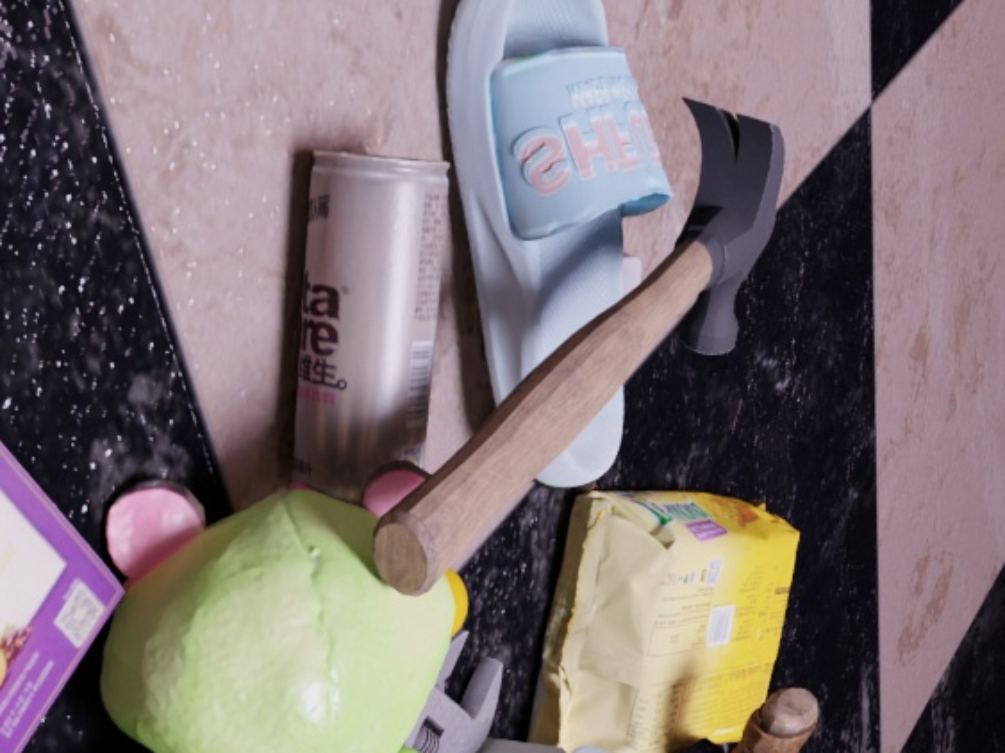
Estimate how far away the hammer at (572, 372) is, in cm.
66.1
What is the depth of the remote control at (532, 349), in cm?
82.0
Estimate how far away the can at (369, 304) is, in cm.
64.6
